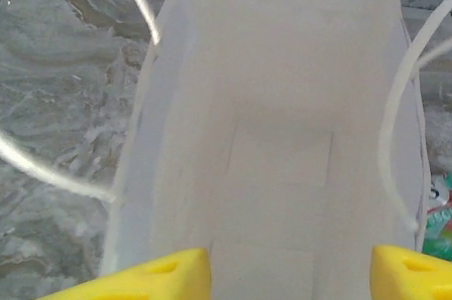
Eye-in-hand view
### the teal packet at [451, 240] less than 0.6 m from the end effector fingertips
Yes.

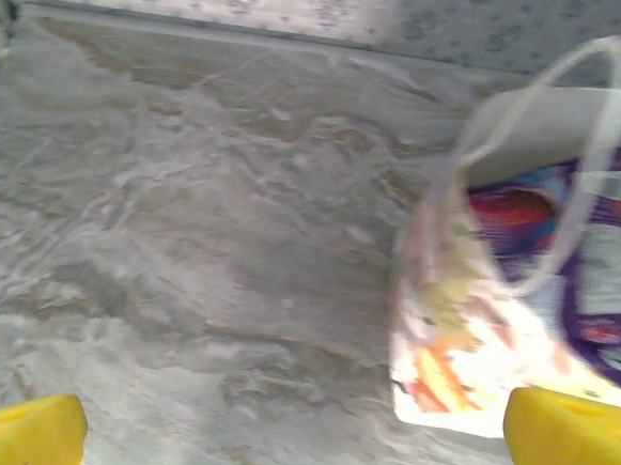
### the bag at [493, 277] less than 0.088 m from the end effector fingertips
No.

